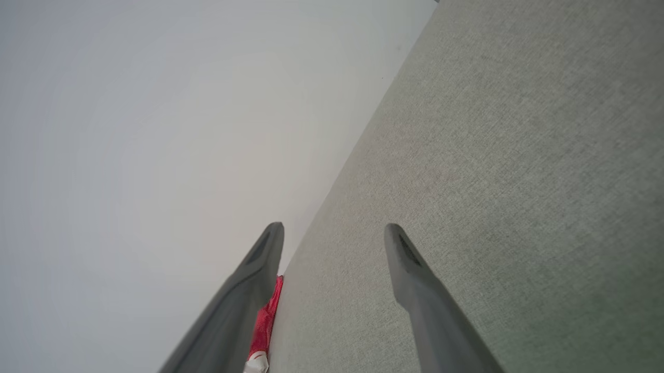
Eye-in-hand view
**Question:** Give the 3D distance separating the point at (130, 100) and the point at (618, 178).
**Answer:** I get 71.7 cm.

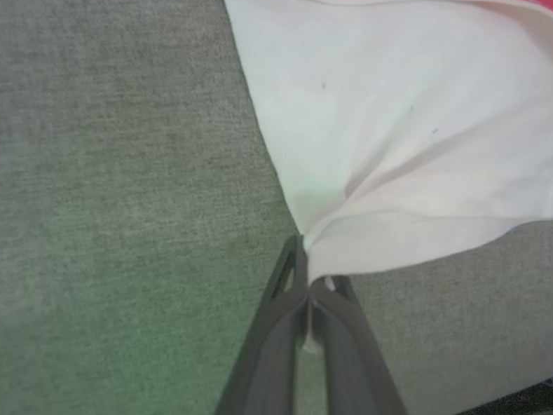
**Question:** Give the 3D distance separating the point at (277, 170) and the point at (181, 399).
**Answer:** I get 7.2 cm.

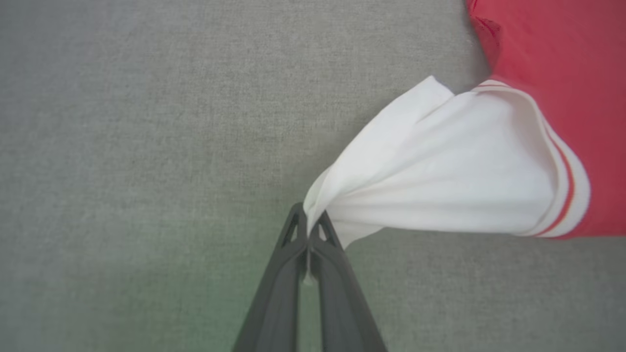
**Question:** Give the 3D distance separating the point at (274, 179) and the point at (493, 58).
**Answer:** I get 16.5 cm.

